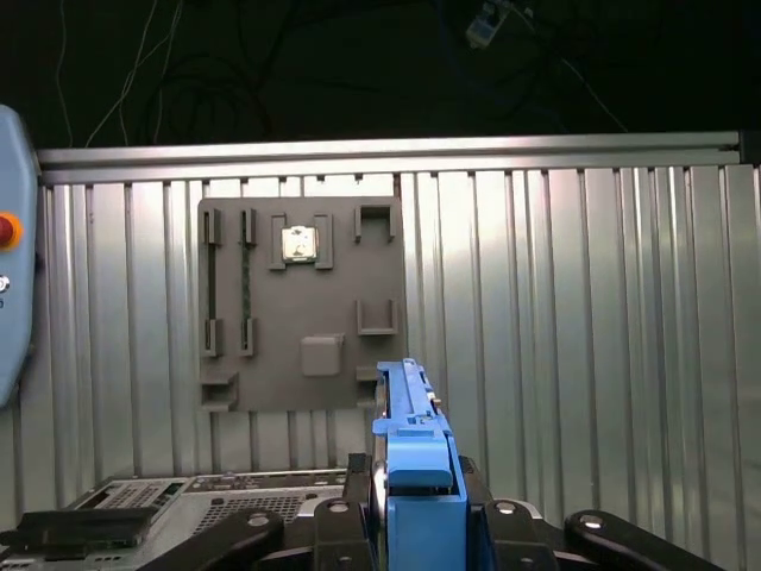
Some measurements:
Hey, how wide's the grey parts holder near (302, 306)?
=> 204 millimetres
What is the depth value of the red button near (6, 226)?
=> 432 millimetres
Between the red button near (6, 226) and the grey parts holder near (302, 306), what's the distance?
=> 283 millimetres
